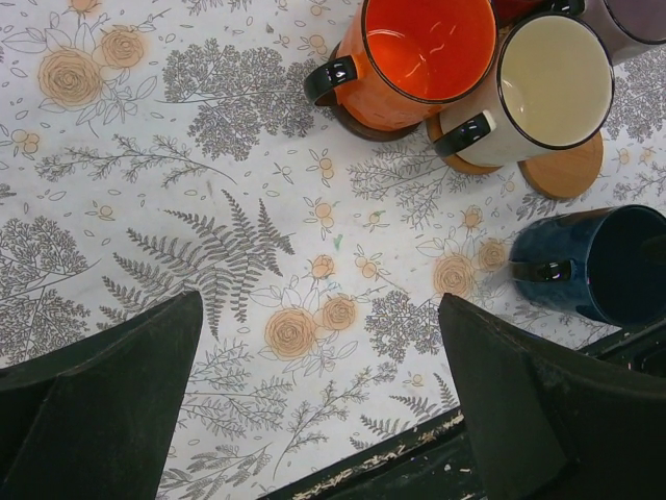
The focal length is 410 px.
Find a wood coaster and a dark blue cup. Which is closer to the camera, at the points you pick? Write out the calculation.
Wood coaster: at (563, 174), depth ~ 36.8 cm
Dark blue cup: at (584, 263), depth ~ 28.1 cm
Compare the depths: 28.1 < 36.8
Closer to the camera: dark blue cup
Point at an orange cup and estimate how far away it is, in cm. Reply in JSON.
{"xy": [406, 59], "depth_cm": 31.7}
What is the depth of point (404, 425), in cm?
34.2
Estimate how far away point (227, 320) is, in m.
0.305
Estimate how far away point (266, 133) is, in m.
0.310
